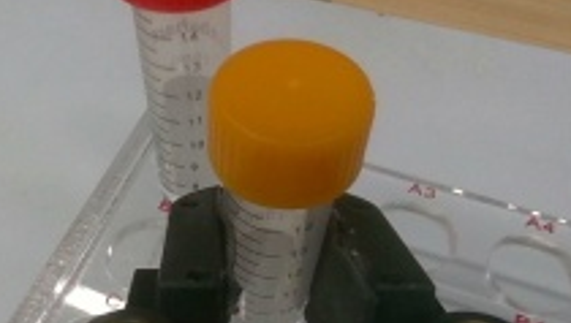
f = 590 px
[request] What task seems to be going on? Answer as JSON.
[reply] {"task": "moving a capped tube into or out of a rack with a gripper"}
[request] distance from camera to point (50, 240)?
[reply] 19.4 cm
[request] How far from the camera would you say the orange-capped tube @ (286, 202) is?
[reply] 6.1 cm
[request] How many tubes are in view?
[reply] There are two tubes in view.
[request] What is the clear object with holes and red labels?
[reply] It is a clear plastic rack for holding tubes.
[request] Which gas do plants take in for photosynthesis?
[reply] Plants take in carbon dioxide for photosynthesis.
